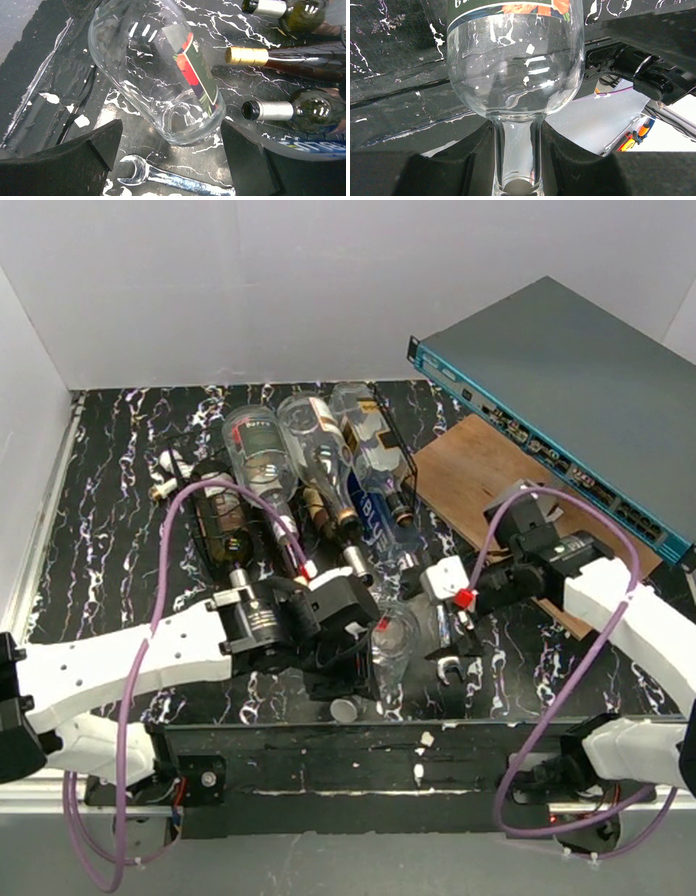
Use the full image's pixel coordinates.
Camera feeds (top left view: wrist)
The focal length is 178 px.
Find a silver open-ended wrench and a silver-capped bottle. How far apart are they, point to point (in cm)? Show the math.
Silver open-ended wrench: pixel (175, 180), depth ≈ 26.9 cm
Silver-capped bottle: pixel (267, 110), depth ≈ 24.8 cm
Offset across the image ≈ 16.8 cm
Depth offset = 26.9 - 24.8 = 2.1 cm
Straight-line distance = √(offset across the image² + depth offset²) = √(16.8² + 2.1²) = 16.9 cm
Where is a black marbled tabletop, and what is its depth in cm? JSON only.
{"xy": [53, 82], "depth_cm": 26.9}
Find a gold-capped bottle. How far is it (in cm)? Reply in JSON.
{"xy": [244, 55], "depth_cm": 28.2}
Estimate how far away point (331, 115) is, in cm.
25.7
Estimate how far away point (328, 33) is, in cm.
32.3
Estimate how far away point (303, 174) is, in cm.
5.5
